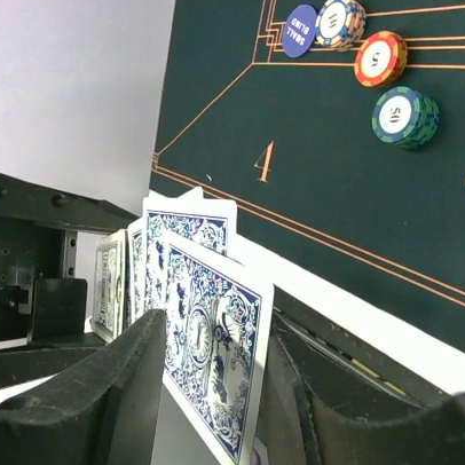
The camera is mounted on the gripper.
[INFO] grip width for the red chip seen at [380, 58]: 40 mm
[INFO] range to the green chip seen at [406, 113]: 323 mm
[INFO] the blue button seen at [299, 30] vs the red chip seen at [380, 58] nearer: the red chip
